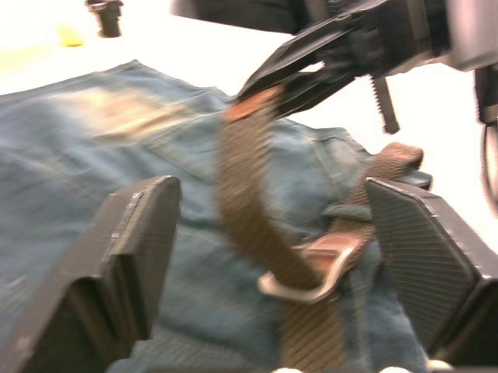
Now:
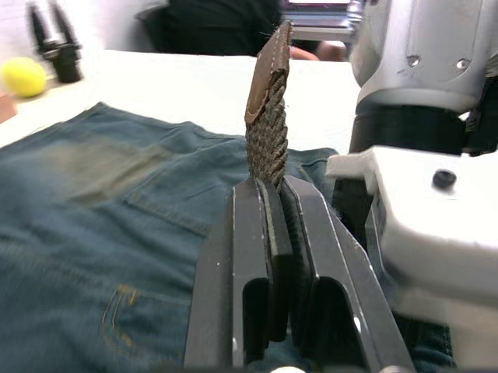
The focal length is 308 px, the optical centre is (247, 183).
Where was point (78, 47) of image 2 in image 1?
[121, 3]
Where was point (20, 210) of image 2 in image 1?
[53, 139]
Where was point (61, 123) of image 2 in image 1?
[98, 72]
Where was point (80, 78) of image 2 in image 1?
[119, 34]
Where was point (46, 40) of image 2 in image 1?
out of view
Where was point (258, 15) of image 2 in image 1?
out of view
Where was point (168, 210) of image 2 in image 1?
[183, 159]
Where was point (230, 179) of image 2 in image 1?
hidden
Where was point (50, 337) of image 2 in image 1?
[68, 242]
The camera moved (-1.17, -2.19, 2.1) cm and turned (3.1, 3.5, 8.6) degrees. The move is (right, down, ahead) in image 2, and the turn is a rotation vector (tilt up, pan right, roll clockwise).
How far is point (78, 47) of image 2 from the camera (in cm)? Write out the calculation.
In image 1: (121, 3)
Lens distortion: small
Without the rotation = (121, 3) rotated by (-3.1, -3.5, -8.6) degrees = (78, 42)
Shift in y = 42 − 47 = -5 px, too small to triangulate
Depth ≈ 61.6 cm
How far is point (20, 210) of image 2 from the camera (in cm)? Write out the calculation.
In image 1: (53, 139)
Lens distortion: small
Without the rotation = (53, 139) rotated by (-3.1, -3.5, -8.6) degrees = (23, 186)
Shift in y = 186 − 210 = -24 px
Pixels from centre = 186 − 183 = 3 px
Depth = (focal length × move down − pixels from centre × move ahead) / shift = (308 × (-2.19) − 3 × 2.1) / (-24) = (-674.52 − 6.3) / (-24) = -680.82 / (-24) = 28.4 cm
